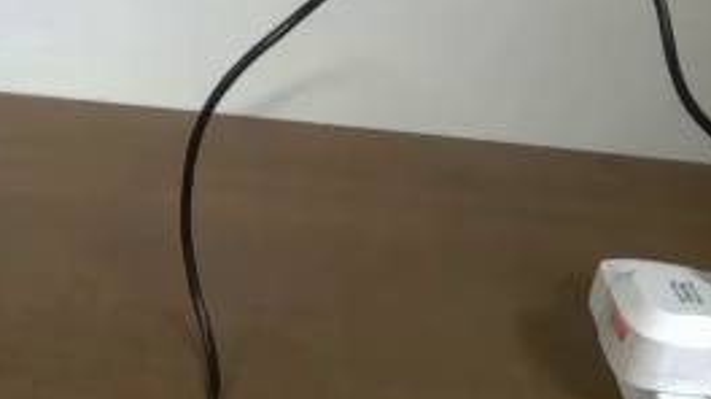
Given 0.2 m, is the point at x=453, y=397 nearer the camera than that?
No.
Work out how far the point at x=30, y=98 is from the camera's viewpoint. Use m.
~0.611 m.
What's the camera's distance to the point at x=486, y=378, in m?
~0.402 m.
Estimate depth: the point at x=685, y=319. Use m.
~0.361 m.
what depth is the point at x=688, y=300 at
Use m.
~0.370 m.
